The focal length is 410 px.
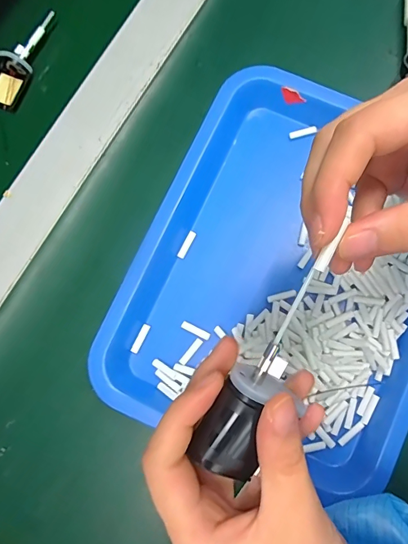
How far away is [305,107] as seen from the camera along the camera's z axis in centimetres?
32.2

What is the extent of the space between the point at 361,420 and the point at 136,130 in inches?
11.54

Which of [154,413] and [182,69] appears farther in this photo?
[182,69]

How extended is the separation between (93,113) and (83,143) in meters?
0.026

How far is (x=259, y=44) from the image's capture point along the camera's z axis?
0.365 m

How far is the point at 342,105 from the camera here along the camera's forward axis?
12.29 inches

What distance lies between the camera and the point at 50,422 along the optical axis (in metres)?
0.335

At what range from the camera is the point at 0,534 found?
0.317 m

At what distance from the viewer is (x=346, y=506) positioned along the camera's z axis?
23.0cm

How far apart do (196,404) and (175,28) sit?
1.136 feet

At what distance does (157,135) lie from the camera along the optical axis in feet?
1.172

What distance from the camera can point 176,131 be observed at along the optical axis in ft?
1.178

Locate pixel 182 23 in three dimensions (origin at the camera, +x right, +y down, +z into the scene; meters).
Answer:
(-0.017, -0.223, 0.379)

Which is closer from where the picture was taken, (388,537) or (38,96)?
(388,537)

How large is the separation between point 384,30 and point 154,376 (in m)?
0.357

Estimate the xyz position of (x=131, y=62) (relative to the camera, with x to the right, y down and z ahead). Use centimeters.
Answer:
(-5.9, -18.1, 37.0)

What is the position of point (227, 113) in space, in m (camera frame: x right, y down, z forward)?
(0.021, -0.126, 0.329)

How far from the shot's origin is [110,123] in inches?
14.19

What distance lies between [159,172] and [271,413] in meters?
0.261

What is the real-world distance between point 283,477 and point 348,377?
0.157 meters

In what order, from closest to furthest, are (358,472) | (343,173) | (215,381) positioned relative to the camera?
(343,173) < (215,381) < (358,472)

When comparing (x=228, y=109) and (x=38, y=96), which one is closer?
(x=228, y=109)

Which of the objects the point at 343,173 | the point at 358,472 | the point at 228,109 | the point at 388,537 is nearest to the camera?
the point at 343,173
